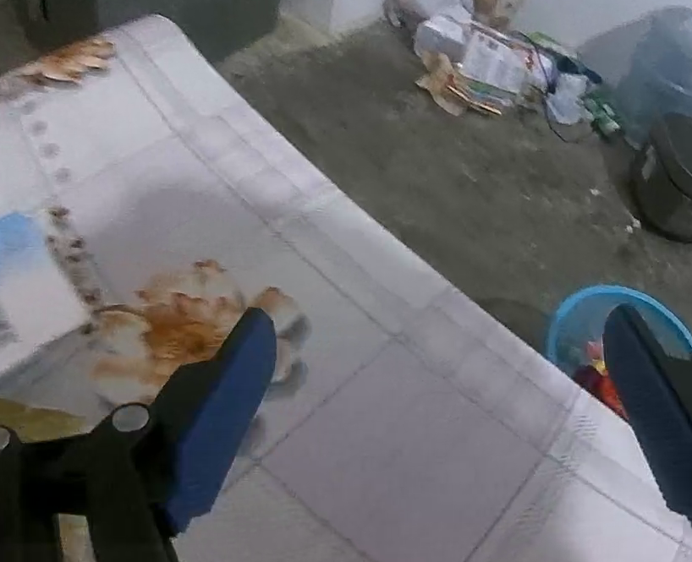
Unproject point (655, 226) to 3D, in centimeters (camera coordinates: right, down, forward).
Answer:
(71.7, -10.6, 105.7)

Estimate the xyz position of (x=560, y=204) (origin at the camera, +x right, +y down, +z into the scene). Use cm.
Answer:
(47.3, -16.1, 107.4)

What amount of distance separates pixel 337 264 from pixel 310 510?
0.465 feet

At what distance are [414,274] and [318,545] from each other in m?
0.167

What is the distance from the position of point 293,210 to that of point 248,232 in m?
0.035

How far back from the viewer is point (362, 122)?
3.731ft

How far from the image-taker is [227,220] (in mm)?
306

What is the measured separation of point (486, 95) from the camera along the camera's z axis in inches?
47.40

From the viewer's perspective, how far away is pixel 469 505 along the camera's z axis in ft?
0.751

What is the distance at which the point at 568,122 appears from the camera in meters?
1.253

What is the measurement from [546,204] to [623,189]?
10.23 inches

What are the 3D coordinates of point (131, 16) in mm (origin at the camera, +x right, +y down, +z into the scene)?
(-440, -480, 855)

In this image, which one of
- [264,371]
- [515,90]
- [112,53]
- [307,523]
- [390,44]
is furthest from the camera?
[390,44]

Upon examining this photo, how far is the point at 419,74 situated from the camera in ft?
4.222

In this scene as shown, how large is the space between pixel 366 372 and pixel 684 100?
4.362 feet

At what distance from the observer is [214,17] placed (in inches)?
41.61

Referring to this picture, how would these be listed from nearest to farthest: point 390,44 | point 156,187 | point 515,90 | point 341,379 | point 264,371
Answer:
point 264,371, point 341,379, point 156,187, point 515,90, point 390,44

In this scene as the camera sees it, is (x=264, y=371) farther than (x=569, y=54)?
No

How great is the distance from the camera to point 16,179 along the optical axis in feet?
0.945

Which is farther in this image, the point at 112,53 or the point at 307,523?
the point at 112,53

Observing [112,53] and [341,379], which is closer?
[341,379]

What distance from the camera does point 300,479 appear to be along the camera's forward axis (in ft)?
0.748

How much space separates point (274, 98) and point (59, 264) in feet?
3.161
